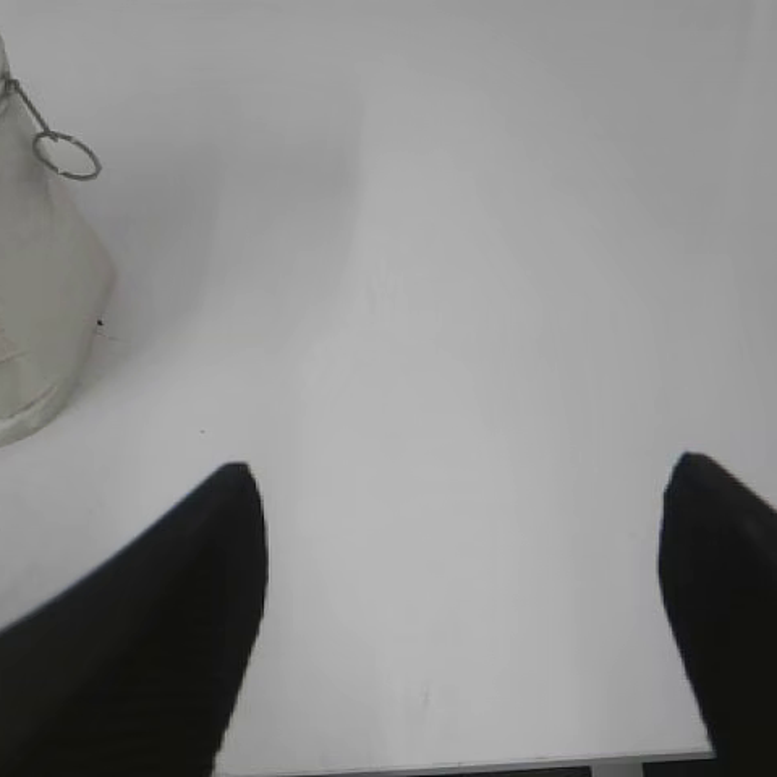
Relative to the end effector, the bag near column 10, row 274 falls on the left.
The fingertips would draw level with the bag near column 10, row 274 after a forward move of 214 mm.
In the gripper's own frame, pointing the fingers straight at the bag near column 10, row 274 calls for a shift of 181 mm to the left and 30 mm down.
